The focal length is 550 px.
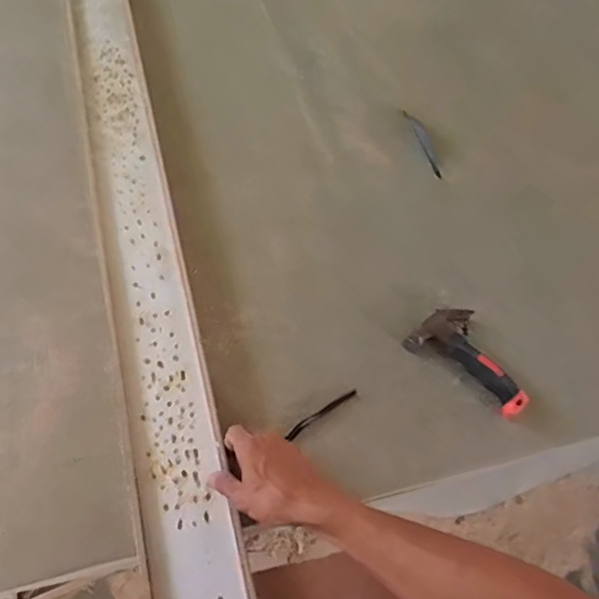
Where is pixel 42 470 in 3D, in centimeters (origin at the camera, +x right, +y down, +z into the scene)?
(-29.7, 19.8, 59.8)

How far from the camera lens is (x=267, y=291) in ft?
2.443

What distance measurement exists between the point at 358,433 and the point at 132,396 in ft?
0.909

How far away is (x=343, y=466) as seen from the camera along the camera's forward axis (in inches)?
26.20

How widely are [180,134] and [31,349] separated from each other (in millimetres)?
411

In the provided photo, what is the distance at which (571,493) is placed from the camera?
5.002ft

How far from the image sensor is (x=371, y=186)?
87.5 centimetres

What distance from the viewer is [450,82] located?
1074mm

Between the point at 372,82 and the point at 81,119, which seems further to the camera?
the point at 372,82

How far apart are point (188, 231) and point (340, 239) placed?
0.736 feet

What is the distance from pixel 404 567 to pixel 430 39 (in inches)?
36.96

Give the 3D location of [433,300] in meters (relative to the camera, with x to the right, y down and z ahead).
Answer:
(0.184, 0.001, 0.801)

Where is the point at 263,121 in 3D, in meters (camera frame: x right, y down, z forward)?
(-0.062, -0.296, 0.912)

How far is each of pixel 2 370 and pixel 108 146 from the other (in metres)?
0.376

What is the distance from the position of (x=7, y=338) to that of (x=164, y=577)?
0.347 meters

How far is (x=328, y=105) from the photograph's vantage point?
966mm

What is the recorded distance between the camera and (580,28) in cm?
116.3

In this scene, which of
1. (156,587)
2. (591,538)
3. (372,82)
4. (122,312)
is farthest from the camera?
(591,538)

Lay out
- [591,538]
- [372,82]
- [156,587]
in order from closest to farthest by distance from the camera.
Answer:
[156,587] → [372,82] → [591,538]

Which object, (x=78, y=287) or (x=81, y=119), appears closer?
(x=78, y=287)

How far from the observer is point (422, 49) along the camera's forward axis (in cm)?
106.9

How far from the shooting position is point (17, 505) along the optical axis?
1.880ft

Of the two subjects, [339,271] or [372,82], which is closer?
[339,271]
